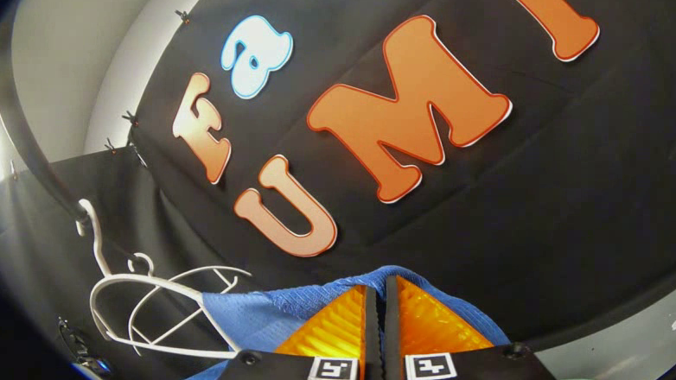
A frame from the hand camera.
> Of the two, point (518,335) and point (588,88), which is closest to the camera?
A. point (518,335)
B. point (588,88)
B
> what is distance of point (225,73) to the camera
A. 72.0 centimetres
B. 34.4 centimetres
A
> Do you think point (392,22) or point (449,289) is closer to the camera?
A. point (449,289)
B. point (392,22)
B
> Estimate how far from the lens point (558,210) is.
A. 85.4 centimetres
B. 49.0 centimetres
B
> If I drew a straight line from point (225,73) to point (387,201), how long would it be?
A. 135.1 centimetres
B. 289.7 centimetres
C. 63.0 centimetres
C
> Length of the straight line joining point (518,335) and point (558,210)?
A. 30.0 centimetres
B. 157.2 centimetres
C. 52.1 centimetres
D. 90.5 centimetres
C
